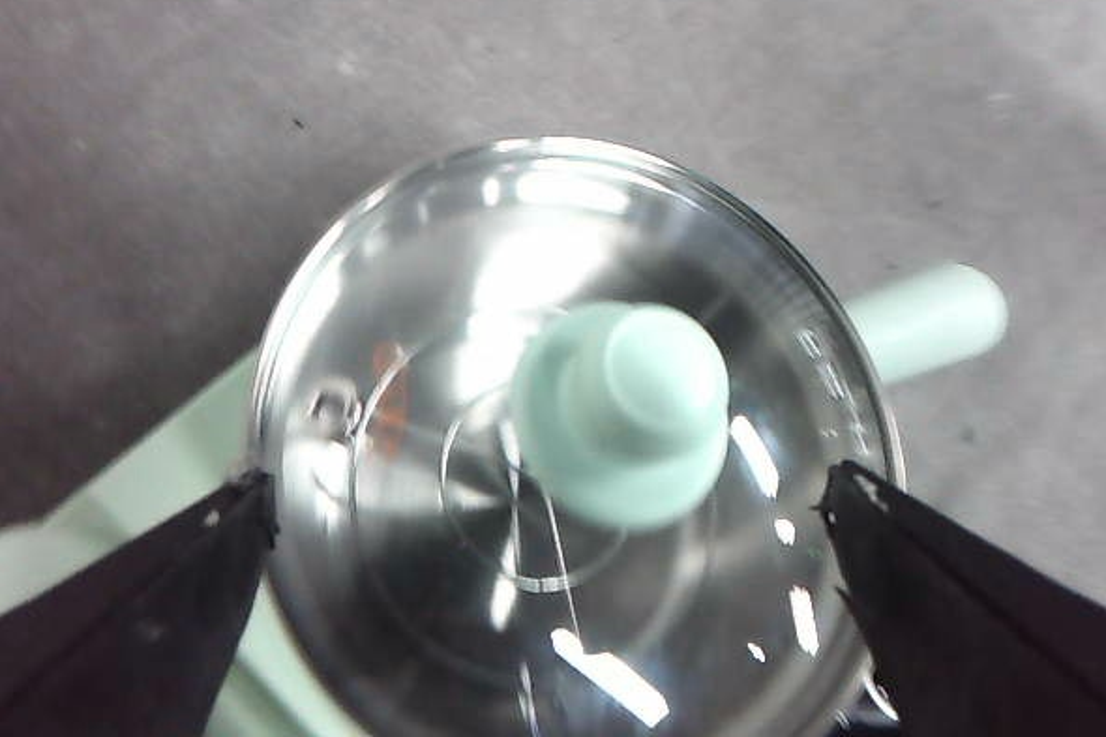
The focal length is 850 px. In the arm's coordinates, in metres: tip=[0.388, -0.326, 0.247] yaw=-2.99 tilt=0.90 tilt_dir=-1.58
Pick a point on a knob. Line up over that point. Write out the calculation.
Knob: pixel (623, 409)
Where the gripper would land: (486, 595)
Error right in the picture ≈ 0.018 m
Error up in the picture ≈ 0.025 m
Picture right, in the arm's axes = (cos(yaw), sin(yaw)) = (cos(-2.99), sin(-2.99)) = (-0.989, -0.151)
Picture up, in the arm's axes = (-sin(yaw), cos(yaw)) = (0.151, -0.989)
Move = error right × picture right + error up × picture up = 0.018 × (-0.989, -0.151) + 0.025 × (0.151, -0.989) = (-0.014, -0.027) m
New position = tip + move = (0.388, -0.326) + (-0.014, -0.027) = (0.374, -0.353) m
Distance to move = √((-0.014)² + (-0.027)²) = 0.030 m
Lined up before moving (within 0.02 m)? 0.030 ≥ 0.02, so no
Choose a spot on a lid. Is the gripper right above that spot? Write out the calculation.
Lid: pixel (576, 458)
Where the gripper would land: (486, 595)
Error right in the picture ≈ 0.013 m
Error up in the picture ≈ 0.021 m
Picture right, in the arm's axes = (cos(yaw), sin(yaw)) = (cos(-2.99), sin(-2.99)) = (-0.989, -0.151)
Picture up, in the arm's axes = (-sin(yaw), cos(yaw)) = (0.151, -0.989)
Move = error right × picture right + error up × picture up = 0.013 × (-0.989, -0.151) + 0.021 × (0.151, -0.989) = (-0.010, -0.023) m
New position = tip + move = (0.388, -0.326) + (-0.010, -0.023) = (0.378, -0.349) m
Distance to move = √((-0.010)² + (-0.023)²) = 0.025 m
Lined up (within 0.02 m)? 0.025 ≥ 0.02, so no
